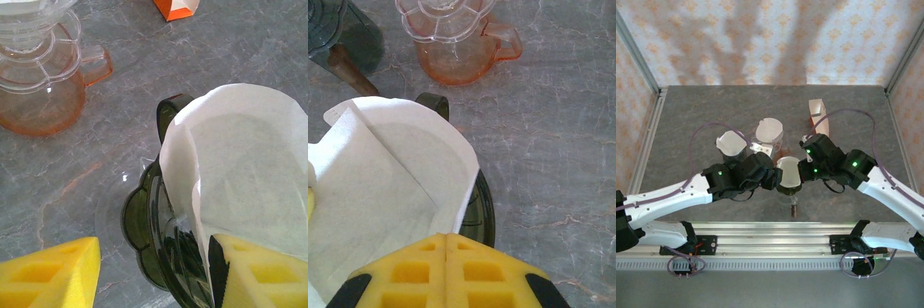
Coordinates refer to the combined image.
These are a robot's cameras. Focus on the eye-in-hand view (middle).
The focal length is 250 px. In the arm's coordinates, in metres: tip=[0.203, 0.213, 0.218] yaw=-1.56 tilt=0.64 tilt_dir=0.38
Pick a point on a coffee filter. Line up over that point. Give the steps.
Coffee filter: at (394, 174)
Where the gripper would land: (493, 206)
Offset right in the picture ≈ -0.038 m
Offset up in the picture ≈ 0.028 m
Picture right, in the arm's axes = (cos(yaw), sin(yaw)) = (cos(-1.56), sin(-1.56)) = (0.011, -1.000)
Picture up, in the arm's axes = (-sin(yaw), cos(yaw)) = (1.000, 0.011)
Move = offset right × picture right + offset up × picture up = -0.038 × (0.011, -1.000) + 0.028 × (1.000, 0.011) = (0.028, 0.038) m
Goal = tip + move = (0.203, 0.213) + (0.028, 0.038) = (0.231, 0.251) m
Length of the move = √(0.028² + 0.038²) = 0.047 m
Lined up to begin with (within 0.02 m)? 0.047 ≥ 0.02, so no
